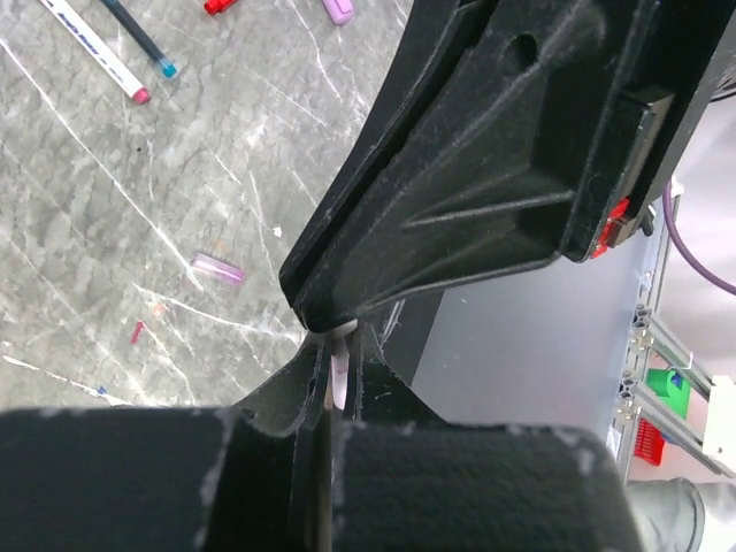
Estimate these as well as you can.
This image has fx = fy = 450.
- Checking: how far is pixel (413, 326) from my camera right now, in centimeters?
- ~46.2 cm
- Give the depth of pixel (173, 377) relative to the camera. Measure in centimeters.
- ~33.6 cm
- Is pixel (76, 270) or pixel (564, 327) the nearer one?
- Pixel (76, 270)
